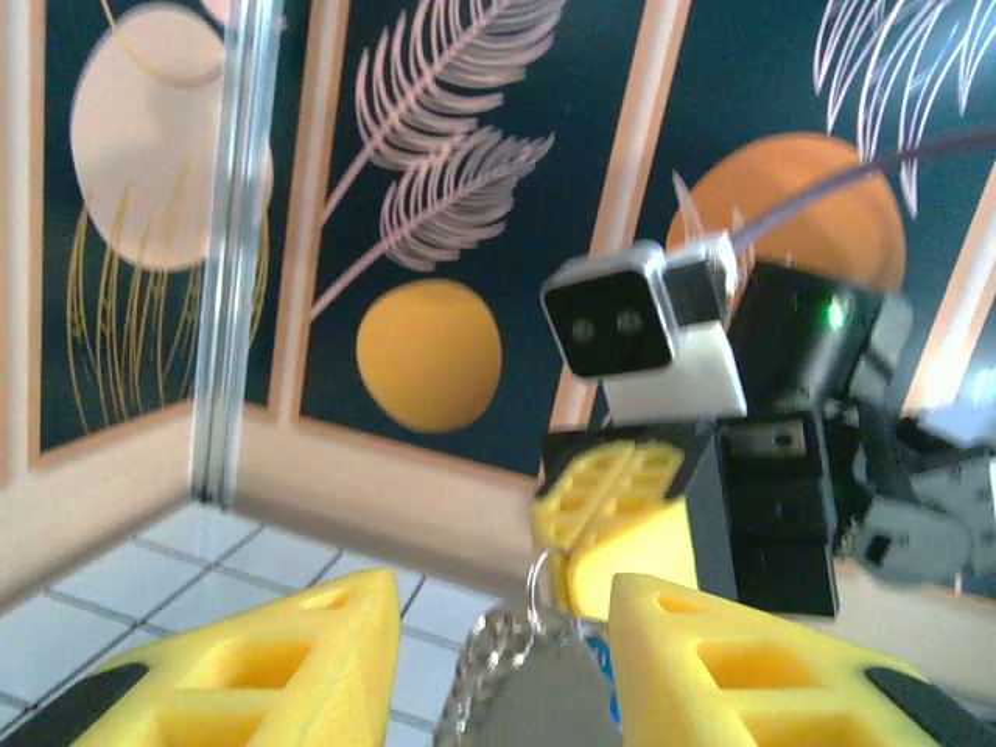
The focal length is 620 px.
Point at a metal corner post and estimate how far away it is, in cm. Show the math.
Location: (254, 30)
Edges: (209, 250), (258, 255)
Apparent size = sqrt((258 - 209)**2 + (255 - 250)**2) = 49 px
Actual size ~ 5.5 cm
Depth = focal length * actual size / apparent size = 620 * 5.5 / 49 = 69.6 cm
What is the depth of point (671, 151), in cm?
62.4
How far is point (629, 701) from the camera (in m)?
0.082
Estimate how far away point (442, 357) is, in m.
0.722
